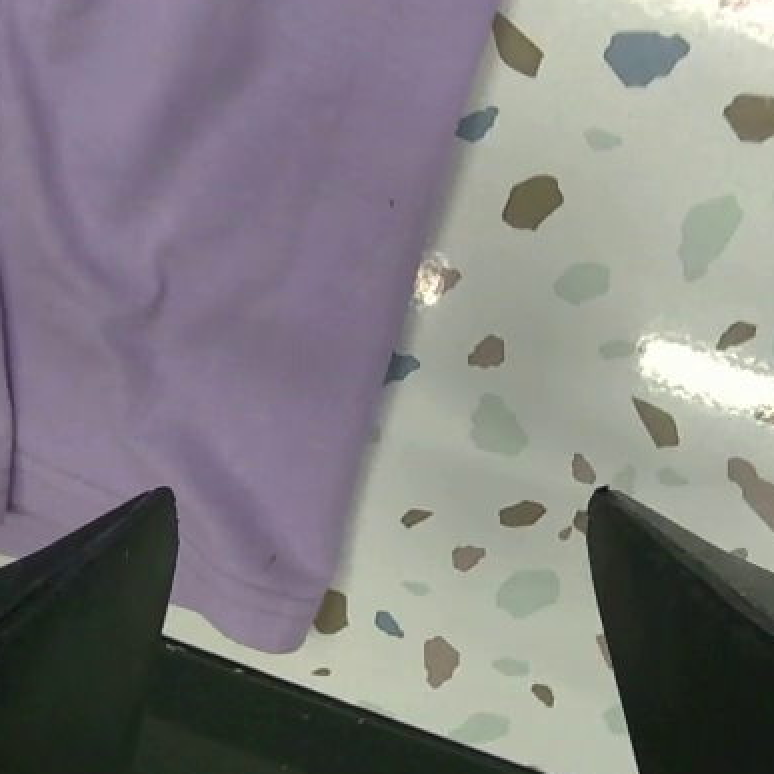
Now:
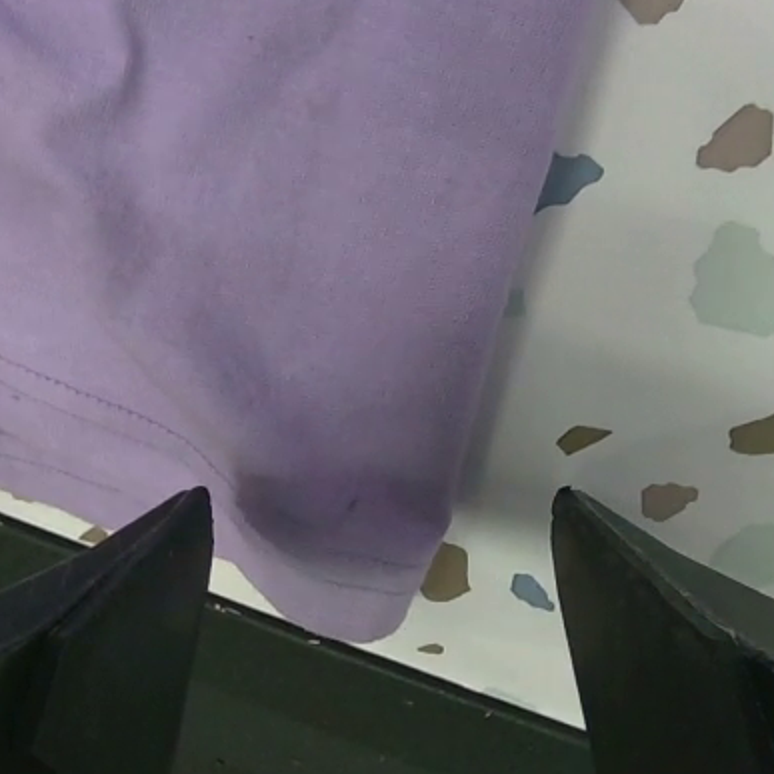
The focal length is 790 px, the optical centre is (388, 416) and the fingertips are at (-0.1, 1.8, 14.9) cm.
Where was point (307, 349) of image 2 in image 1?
[251, 456]
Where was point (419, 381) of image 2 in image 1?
[317, 479]
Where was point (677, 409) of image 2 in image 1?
[468, 498]
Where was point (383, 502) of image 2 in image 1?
[293, 555]
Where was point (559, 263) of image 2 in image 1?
[398, 412]
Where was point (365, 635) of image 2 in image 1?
[276, 647]
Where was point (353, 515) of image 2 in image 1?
[273, 564]
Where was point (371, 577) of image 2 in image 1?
[281, 606]
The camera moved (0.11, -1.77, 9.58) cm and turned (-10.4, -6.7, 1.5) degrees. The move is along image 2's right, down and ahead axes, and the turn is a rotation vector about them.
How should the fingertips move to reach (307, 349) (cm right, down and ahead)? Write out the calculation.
In image 1: (251, 456)
Lens distortion: small
With the camera's turn undone = (251, 456) rotated by (10.4, 6.7, -1.5) degrees = (344, 315)
Shift in x = 344 - 307 = 37 px
Pixels from centre = 344 - 388 = -44 px
Depth = (focal length * move right - pixels from centre * move ahead) / shift = (790 * 0.11 - (-44) * 9.58) / 37 = (86.9 - (-421.52)) / 37 = 508.42 / 37 = 13.7 cm
Right of the camera = (x - centre x) * depth / focal length = (307 - 388) * 13.7 / 790 = -1.4 cm
Down from the camera = (y - centre y) * depth / focal length = (349 - 416) * 13.7 / 790 = -1.2 cm
From the fingertips = (right, down, depth) - fingertips = (-1.4, -1.2, 13.7) - (-0.1, 1.8, 14.9) = (-1.3, -3.0, -1.2) cm
Between the fingers? no
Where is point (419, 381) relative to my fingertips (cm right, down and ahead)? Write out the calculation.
In image 1: (317, 479)
Lens distortion: small
With the camera's turn undone = (317, 479) rotated by (10.4, 6.7, -1.5) degrees = (410, 336)
Shift in y = 336 - 381 = -45 px
Pixels from centre = 336 - 416 = -80 px
Depth = (focal length * move down - pixels from centre * move ahead) / shift = (790 * (-1.77) - (-80) * 9.58) / (-45) = (-1398.3 - (-766.4)) / (-45) = -631.9 / (-45) = 14.0 cm
Right of the camera = (x - centre x) * depth / focal length = (419 - 388) * 14.0 / 790 = 0.5 cm
Down from the camera = (y - centre y) * depth / focal length = (381 - 416) * 14.0 / 790 = -0.6 cm
From the fingertips = (right, down, depth) - fingertips = (0.5, -0.6, 14.0) - (-0.1, 1.8, 14.9) = (0.6, -2.4, -0.9) cm
Between the fingers? no
